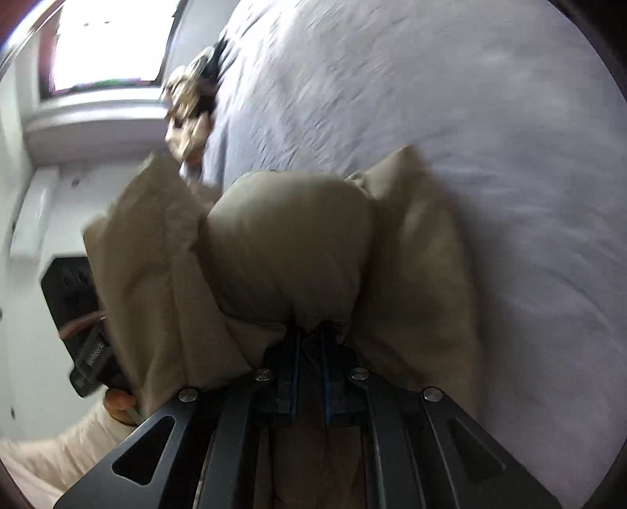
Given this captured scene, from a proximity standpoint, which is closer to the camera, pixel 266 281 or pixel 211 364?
pixel 211 364

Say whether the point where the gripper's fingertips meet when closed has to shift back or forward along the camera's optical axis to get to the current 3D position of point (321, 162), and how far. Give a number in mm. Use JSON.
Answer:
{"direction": "forward", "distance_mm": 64}

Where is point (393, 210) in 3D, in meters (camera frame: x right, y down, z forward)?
(0.042, -0.027, 0.109)

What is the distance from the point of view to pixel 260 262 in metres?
0.099

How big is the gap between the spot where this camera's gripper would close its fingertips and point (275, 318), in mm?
28

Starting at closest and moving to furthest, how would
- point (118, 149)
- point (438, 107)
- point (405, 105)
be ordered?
point (438, 107), point (405, 105), point (118, 149)

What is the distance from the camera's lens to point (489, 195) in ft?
0.273

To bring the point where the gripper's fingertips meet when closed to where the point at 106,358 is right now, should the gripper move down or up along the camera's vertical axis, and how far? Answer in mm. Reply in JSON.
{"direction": "down", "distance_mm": 53}

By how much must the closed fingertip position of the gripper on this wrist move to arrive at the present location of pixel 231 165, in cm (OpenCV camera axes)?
(-15.6, -24.8, 32.7)

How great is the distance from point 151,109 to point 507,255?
2247mm

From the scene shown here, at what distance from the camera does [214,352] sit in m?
0.082

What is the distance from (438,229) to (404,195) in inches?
0.92

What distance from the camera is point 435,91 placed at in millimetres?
97

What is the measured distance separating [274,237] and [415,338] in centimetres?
7.8

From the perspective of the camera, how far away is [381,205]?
113mm

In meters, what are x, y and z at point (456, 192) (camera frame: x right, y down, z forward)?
(0.074, -0.037, 0.099)

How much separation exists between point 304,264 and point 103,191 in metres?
2.479

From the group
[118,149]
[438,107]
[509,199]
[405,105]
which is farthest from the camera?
[118,149]

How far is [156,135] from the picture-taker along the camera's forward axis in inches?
61.88

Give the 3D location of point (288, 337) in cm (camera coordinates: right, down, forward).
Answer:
(-0.8, 3.1, 10.5)

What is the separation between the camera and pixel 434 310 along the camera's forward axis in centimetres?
9.3

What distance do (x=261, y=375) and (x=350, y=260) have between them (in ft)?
0.201

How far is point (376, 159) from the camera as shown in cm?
14.5

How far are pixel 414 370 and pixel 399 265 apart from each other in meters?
0.050

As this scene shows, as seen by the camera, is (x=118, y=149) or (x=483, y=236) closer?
(x=483, y=236)

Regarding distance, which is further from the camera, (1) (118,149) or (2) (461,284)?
(1) (118,149)

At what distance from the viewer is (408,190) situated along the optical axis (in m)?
0.105
